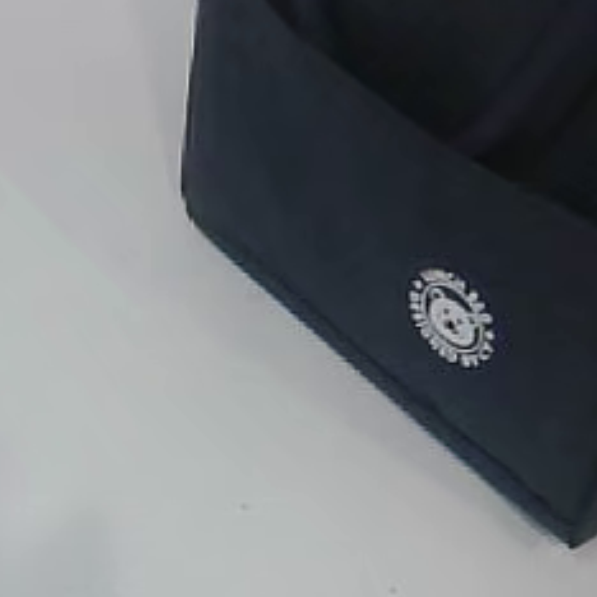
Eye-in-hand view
### If I push the round white logo from its right side, will it move away from the centre or toward the centre of the photo? Answer in JSON.
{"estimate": "toward the centre"}

### Scanning sideways across the image, starting from which edge, right or left, would the round white logo turn up later? Answer in JSON.
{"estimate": "left"}

